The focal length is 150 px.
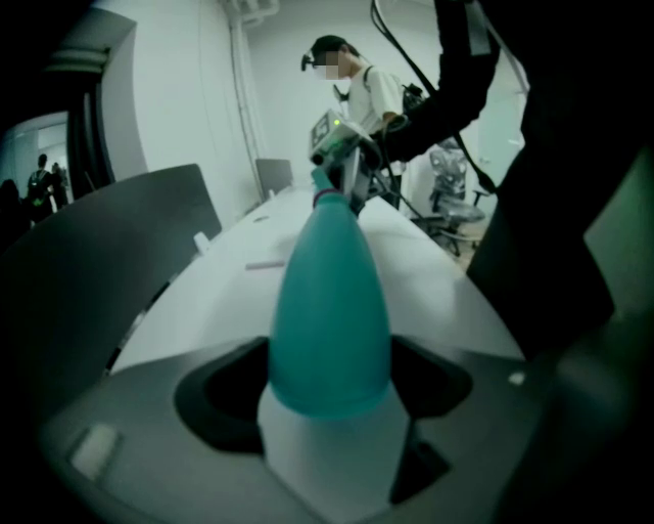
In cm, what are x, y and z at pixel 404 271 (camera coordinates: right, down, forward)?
(11.5, 1.4, 22.0)

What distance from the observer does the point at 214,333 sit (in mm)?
166

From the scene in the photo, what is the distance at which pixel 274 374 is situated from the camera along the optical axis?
6.4 centimetres

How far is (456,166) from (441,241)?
882mm

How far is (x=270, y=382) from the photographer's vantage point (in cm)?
6.5

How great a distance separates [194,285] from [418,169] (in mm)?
2245

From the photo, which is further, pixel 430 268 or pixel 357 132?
pixel 430 268

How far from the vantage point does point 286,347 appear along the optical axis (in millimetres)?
63

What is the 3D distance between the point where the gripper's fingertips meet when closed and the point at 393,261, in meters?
0.176

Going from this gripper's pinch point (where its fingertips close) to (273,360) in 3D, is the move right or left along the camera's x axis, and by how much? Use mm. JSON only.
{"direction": "left", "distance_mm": 35}

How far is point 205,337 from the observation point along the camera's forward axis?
16.1cm

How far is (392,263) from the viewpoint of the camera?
9.44 inches

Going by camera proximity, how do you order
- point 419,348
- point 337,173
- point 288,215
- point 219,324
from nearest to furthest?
point 419,348, point 219,324, point 337,173, point 288,215

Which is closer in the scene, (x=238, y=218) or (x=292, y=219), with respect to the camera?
(x=292, y=219)

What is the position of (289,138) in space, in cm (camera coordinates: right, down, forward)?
(-37.9, -122.1, 125.5)

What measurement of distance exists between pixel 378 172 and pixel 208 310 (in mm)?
354

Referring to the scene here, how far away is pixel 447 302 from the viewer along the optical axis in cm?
16.2

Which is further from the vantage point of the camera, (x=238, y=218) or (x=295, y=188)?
(x=295, y=188)

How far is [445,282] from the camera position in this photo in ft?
0.616

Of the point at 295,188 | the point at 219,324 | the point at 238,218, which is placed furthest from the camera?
the point at 295,188

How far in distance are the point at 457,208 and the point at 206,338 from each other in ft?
6.190

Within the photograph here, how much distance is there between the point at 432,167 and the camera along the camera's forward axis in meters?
1.290

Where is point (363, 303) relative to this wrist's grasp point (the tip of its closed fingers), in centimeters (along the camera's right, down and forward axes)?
(0.8, -3.4, -4.0)

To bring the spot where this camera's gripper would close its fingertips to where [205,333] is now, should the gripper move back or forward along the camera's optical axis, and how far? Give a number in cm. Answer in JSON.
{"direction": "forward", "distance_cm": 5.7}

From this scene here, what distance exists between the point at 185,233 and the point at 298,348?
446 mm

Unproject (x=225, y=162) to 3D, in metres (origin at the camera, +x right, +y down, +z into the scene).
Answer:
(-0.640, -0.625, 0.754)

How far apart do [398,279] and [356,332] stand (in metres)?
0.169
